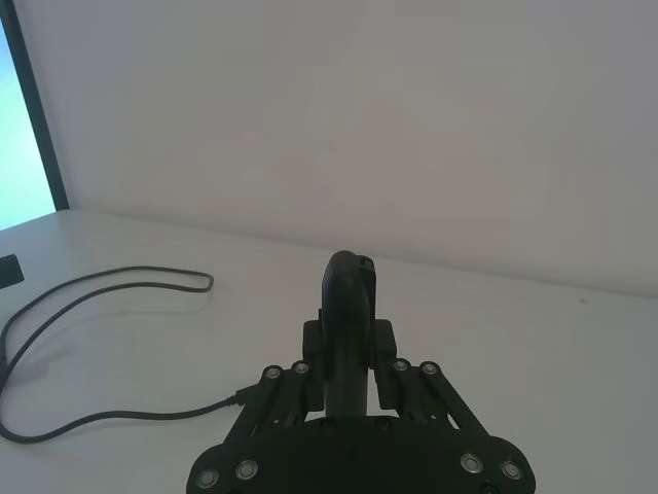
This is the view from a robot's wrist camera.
Q: Is the spot at 122,290 in front of the bright panel seen at 22,134, as seen from the camera? Return a boolean.
A: true
Q: Who is nearer to the camera, the spot at 541,183 or the spot at 160,201?
A: the spot at 541,183
Q: Compared with the spot at 558,67, is the spot at 540,232 closer to the camera? Return a boolean.
A: false
Q: Checking: how far is the spot at 262,304 from my camera right now?
A: around 47.3 cm
Q: Find the distance between the spot at 500,224 and the camera.
A: around 54.0 cm
Q: How far do you reckon the spot at 540,232 is from the spot at 122,290?
A: around 53.7 cm
Q: What distance is there between the spot at 558,67 and the bright panel seen at 22,134?
A: around 90.0 cm
